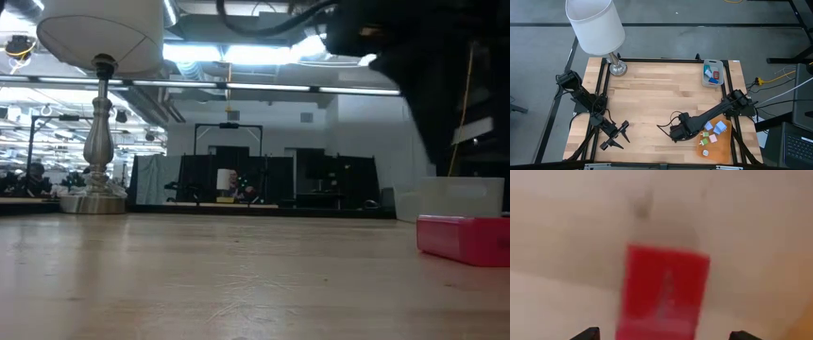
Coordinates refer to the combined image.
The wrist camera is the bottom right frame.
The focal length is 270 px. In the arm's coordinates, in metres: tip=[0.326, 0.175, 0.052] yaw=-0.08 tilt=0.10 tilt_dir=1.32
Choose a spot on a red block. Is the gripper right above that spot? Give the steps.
Red block: pixel (663, 297)
Going straight down, the gripper lands at: (658, 310)
Gap right in the image ≈ 0.002 m
Gap up in the image ≈ 0.008 m
Image right, in the arm's axes = (cos(yaw), sin(yaw)) = (cos(-0.08), sin(-0.08)) = (0.997, -0.080)
Image up, in the arm's axes = (-sin(yaw), cos(yaw)) = (0.080, 0.997)
Move = gap right × image right + gap up × image up = 0.002 × (0.997, -0.080) + 0.008 × (0.080, 0.997) = (0.003, 0.008) m
Goal = tip + move = (0.326, 0.175) + (0.003, 0.008) = (0.329, 0.183) m
Length of the move = √(0.003² + 0.008²) = 0.009 m
Lined up (within 0.02 m)? 0.009 < 0.02, so yes
